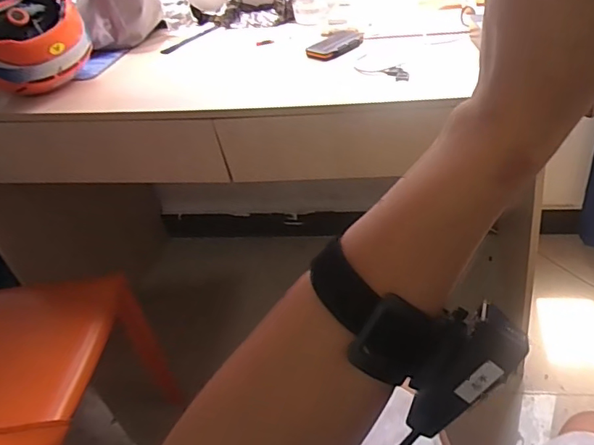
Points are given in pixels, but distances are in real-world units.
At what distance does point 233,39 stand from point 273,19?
131mm

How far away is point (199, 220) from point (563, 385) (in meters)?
1.300

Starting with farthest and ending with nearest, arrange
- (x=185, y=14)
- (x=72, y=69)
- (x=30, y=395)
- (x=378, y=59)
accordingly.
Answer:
(x=185, y=14) → (x=30, y=395) → (x=72, y=69) → (x=378, y=59)

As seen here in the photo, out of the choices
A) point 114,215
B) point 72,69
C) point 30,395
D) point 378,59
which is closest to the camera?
point 378,59

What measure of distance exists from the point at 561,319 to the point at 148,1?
4.337 ft

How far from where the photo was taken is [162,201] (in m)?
1.836

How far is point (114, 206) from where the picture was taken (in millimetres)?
1705

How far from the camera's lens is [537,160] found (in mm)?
212

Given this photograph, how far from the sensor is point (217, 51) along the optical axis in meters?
1.144

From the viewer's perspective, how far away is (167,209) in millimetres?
1869

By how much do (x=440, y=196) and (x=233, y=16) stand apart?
3.947 feet

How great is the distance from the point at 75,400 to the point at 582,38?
992 mm

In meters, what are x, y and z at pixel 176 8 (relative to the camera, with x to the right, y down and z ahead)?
(-0.290, -0.537, 1.287)

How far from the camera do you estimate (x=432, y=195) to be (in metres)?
0.223

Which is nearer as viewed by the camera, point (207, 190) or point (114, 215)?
point (114, 215)

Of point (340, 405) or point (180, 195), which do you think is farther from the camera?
point (180, 195)

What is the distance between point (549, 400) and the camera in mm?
1139

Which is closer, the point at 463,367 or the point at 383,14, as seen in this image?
the point at 463,367

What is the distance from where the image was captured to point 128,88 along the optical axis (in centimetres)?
106.2

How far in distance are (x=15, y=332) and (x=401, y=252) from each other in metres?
1.149

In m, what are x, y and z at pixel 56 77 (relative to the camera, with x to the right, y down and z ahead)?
(-0.445, -0.282, 1.046)

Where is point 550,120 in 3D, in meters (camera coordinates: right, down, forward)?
(0.110, -0.044, 0.200)

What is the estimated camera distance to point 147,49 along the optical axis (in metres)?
1.226
